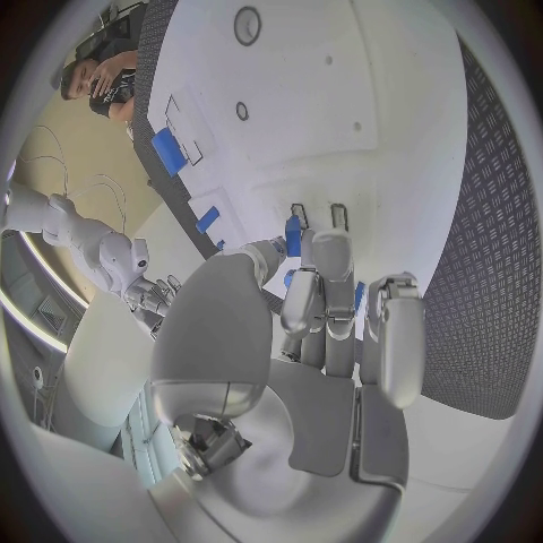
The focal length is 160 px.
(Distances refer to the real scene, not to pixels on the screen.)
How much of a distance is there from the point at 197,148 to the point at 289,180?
104 mm

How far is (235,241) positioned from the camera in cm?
25.0

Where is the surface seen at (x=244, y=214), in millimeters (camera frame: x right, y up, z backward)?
(-39, 64, -195)

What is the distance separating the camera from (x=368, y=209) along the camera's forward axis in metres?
0.086

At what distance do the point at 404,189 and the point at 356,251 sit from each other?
0.189 feet

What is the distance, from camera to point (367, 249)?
0.108 m

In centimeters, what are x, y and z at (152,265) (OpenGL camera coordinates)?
(-108.1, 6.4, -109.1)

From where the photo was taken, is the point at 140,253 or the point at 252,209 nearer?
the point at 252,209

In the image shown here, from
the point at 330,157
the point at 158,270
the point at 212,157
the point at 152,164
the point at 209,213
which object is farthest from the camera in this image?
the point at 158,270

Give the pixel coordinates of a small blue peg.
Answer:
(294, 236)

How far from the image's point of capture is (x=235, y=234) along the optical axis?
232mm

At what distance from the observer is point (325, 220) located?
0.115 m

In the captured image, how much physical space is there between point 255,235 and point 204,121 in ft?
0.447

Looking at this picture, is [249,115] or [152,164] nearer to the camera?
[249,115]

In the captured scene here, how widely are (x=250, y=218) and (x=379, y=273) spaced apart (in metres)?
0.158

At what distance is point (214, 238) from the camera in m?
0.315

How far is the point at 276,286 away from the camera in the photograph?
303 millimetres

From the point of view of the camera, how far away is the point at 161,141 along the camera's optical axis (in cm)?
15.3
